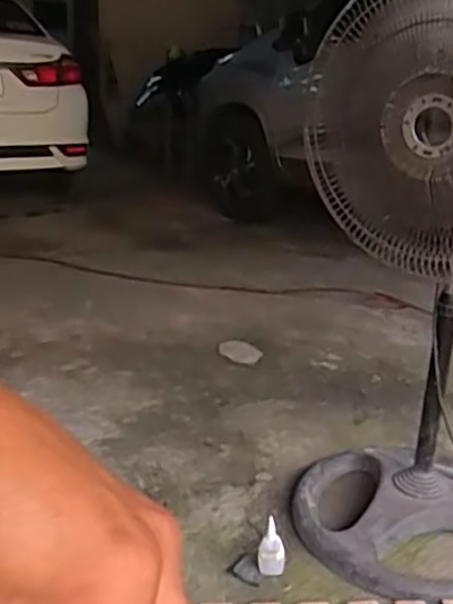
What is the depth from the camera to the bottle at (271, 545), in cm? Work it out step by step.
Edges: (271, 515), (271, 577)
Actual size across the view ≈ 11.0 cm
Size in pixels = 577 - 515 = 62 px
Focal length ≈ 710 px
Distance = focal length × actual size / size in pixels = 710 × 11.0 / 62 = 126.0 cm
